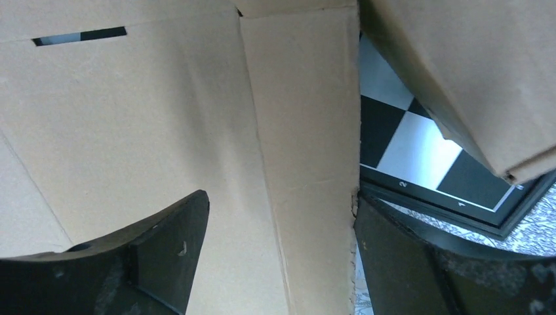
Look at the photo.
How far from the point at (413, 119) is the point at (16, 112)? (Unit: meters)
I'd say 0.234 m.
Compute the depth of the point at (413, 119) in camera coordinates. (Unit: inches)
It's 5.7 in away.
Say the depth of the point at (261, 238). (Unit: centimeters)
It's roughly 18.6 cm from the lens.
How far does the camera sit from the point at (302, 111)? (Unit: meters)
Roughly 0.122 m.
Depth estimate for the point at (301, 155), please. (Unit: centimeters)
The camera is 13.3 cm from the point at (301, 155).
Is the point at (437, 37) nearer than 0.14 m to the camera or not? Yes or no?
yes
